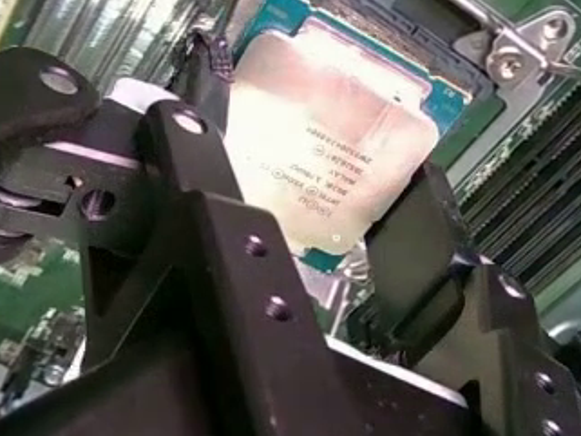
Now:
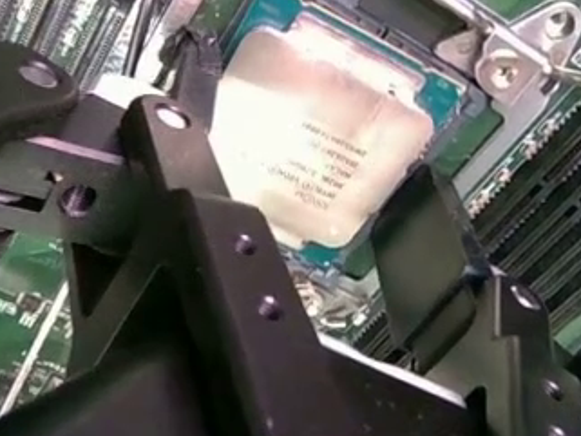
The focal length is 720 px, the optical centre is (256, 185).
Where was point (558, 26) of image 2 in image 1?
[554, 30]
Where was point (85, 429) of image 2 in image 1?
on the gripper
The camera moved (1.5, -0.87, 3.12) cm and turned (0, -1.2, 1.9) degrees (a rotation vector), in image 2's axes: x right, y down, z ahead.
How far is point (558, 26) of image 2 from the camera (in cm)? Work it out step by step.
Match in image 1: (554, 30)
Lens distortion: small
Without the rotation = (554, 30) rotated by (0, 1.2, -1.9) degrees = (566, 18)
Disparity in x = 566 − 558 = 8 px, too small to triangulate
Depth ≈ 13.9 cm
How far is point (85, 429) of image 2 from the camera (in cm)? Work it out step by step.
Match in image 1: it moves with the camera, so can't triangulate
Depth ≈ 6.5 cm
